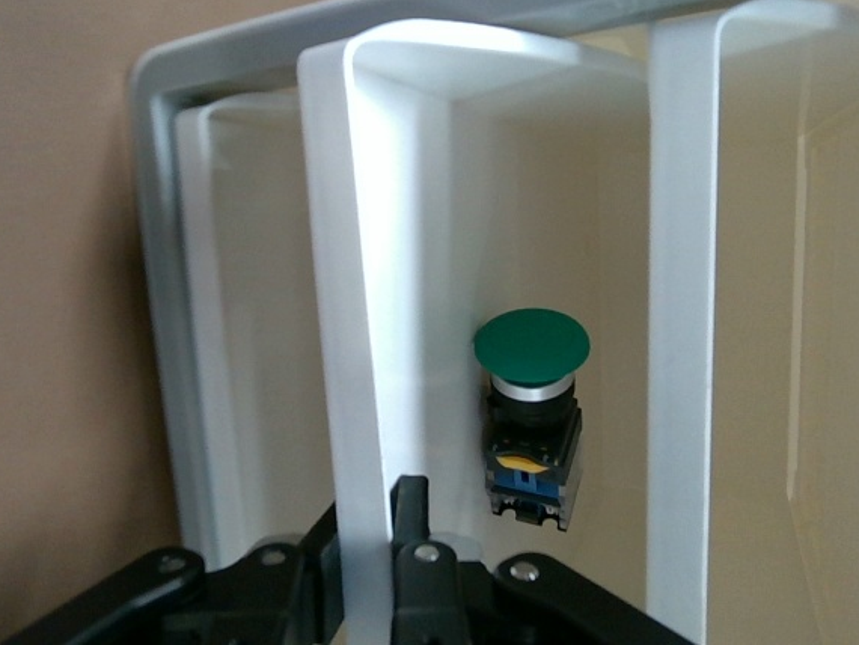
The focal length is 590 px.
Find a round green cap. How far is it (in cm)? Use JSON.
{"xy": [526, 344], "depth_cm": 20.2}
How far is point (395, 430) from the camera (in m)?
0.158
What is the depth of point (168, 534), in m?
0.197
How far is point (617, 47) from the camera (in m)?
0.145
